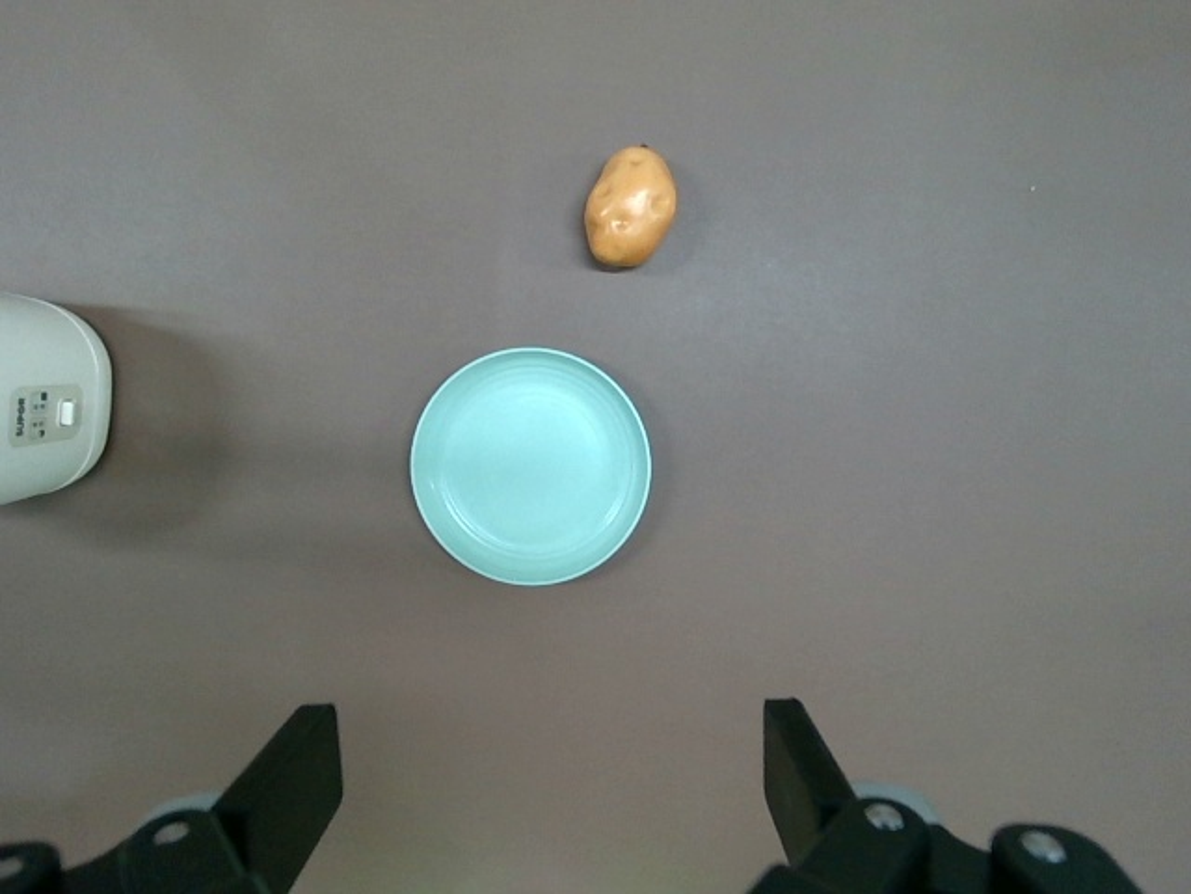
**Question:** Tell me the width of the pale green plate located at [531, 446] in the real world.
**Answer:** 7.8in

